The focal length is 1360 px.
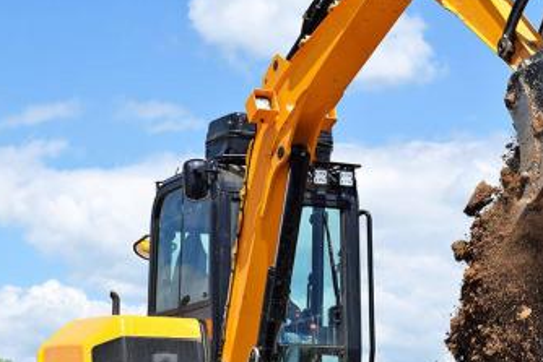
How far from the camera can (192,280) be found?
11.0 meters

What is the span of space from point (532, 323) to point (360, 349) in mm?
2057

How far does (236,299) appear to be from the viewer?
10244 millimetres

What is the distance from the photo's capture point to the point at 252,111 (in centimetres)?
1070

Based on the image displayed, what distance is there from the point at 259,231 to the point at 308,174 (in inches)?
23.2

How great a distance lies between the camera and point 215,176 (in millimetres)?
10812

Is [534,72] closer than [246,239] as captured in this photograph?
Yes

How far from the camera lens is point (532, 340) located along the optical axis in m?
8.89

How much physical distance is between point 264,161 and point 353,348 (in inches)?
63.6

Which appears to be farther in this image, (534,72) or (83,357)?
(83,357)

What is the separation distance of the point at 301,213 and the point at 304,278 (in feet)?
1.79

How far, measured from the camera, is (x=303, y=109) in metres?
10.3

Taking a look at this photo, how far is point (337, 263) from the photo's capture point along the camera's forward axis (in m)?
10.7

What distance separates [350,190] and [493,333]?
7.36 ft

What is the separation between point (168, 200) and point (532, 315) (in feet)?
11.7

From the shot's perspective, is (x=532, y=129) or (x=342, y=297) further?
(x=342, y=297)

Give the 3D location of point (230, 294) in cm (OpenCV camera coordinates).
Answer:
(-32, 87, 1040)

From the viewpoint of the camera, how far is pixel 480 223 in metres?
9.09

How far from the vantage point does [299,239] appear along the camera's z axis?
10628 mm

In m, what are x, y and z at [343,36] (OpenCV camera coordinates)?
(0.53, -1.07, 10.04)

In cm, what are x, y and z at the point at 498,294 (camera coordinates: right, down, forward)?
(149, 75, 893)
